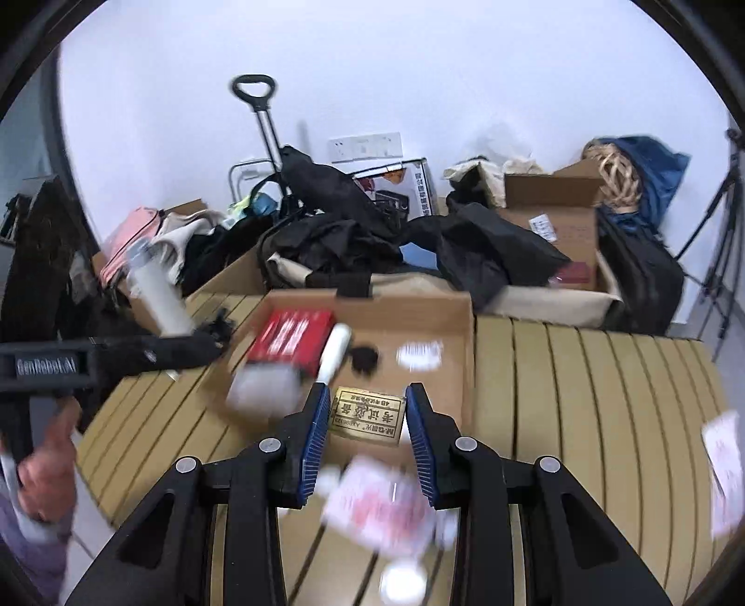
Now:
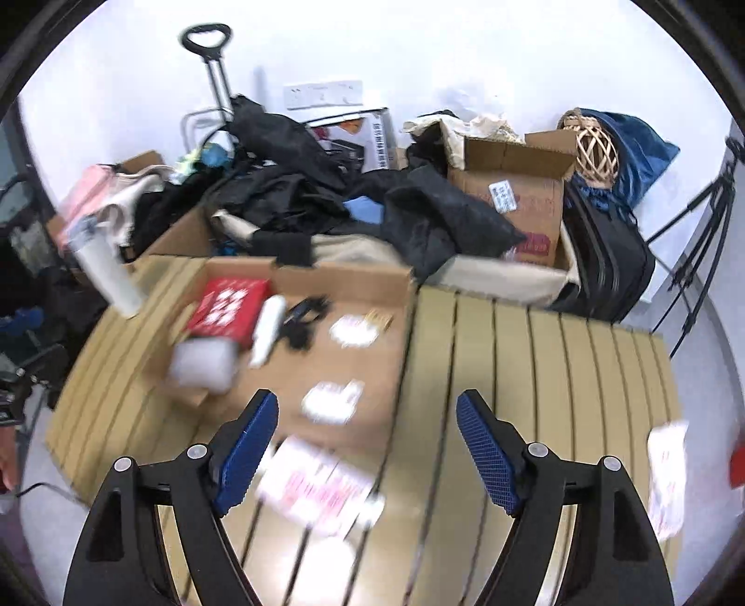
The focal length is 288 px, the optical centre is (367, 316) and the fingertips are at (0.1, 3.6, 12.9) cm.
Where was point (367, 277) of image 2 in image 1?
[429, 305]
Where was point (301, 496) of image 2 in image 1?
[369, 518]
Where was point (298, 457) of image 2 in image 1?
[367, 477]
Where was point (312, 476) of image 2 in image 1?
[383, 496]
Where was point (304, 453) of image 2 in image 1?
[374, 472]
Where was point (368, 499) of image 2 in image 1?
[444, 516]
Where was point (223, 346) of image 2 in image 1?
[287, 372]
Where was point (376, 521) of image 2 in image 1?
[452, 539]
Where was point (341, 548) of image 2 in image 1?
[414, 573]
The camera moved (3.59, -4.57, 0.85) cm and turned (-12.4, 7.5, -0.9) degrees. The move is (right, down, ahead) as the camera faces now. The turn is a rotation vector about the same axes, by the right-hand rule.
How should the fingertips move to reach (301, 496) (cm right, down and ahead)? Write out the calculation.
Same point in image 1: (369, 518)
Lens distortion: significant, but it mostly cancels in the depth
With the camera's turn undone = (369, 518) rotated by (12.4, -7.5, 0.9) degrees = (331, 437)
Shift in y = 437 - 496 = -59 px
Pixels from centre = 437 - 316 = 121 px
Depth = (focal length * move down - pixels from centre * move ahead) / shift = (288 * (-4.57) - 121 * 0.85) / (-59) = (-1316.16 - 102.85) / (-59) = -1419.01 / (-59) = 24.1 cm
Right of the camera ≈ -6.7 cm
Down from the camera ≈ 17.9 cm
From the fingertips = (right, down, depth) - fingertips = (-6.7, 17.9, 24.1) - (0.1, 3.6, 12.9) = (-6.8, 14.3, 11.2) cm
Would closing now pinch that exact spot? no
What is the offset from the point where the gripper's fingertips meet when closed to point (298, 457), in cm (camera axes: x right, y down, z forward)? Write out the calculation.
Same point in image 1: (367, 477)
Lens distortion: significant, but it mostly cancels in the depth
With the camera's turn undone = (367, 477) rotated by (12.4, -7.5, 0.9) degrees = (329, 404)
Shift in y = 404 - 457 = -53 px
Pixels from centre = 404 - 316 = 88 px
Depth = (focal length * move down - pixels from centre * move ahead) / shift = (288 * (-4.57) - 88 * 0.85) / (-53) = (-1316.16 - 74.8) / (-53) = -1390.96 / (-53) = 26.2 cm
Right of the camera ≈ -7.1 cm
Down from the camera ≈ 14.4 cm
From the fingertips = (right, down, depth) - fingertips = (-7.1, 14.4, 26.2) - (0.1, 3.6, 12.9) = (-7.2, 10.8, 13.3) cm
Would closing now pinch that exact spot? no
